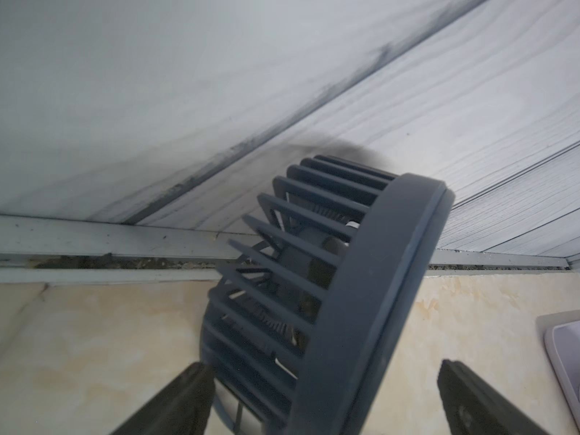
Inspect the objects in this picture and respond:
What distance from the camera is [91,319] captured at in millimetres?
139

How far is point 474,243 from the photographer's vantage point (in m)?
0.296

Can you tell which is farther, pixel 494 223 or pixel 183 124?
pixel 494 223

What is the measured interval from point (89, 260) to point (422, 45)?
18.8cm

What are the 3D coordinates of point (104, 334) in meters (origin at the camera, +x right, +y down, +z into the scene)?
(-0.097, 0.058, 0.138)

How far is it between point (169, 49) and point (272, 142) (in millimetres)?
47

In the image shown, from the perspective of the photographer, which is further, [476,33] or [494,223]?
[494,223]

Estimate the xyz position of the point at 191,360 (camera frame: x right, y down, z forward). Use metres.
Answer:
(-0.056, 0.079, 0.147)

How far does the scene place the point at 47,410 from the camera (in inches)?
4.68

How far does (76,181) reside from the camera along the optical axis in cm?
11.9

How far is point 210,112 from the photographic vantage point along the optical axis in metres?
0.096

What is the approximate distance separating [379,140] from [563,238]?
46.4 cm

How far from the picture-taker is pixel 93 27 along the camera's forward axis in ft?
0.233

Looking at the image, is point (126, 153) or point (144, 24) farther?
point (126, 153)

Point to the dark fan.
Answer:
(358, 301)

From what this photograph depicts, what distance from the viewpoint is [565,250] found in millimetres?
428

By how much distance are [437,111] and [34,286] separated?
0.212 metres

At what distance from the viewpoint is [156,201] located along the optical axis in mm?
141
